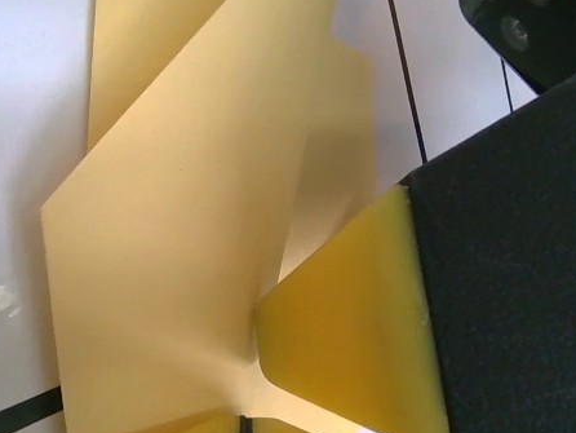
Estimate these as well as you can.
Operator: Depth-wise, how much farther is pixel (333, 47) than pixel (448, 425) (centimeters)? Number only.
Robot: 8.9
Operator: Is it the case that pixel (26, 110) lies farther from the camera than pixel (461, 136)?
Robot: no
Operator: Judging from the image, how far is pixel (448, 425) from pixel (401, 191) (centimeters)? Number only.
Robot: 3.1
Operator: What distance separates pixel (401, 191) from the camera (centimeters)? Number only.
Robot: 7.3
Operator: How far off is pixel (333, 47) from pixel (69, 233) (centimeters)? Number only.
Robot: 10.1
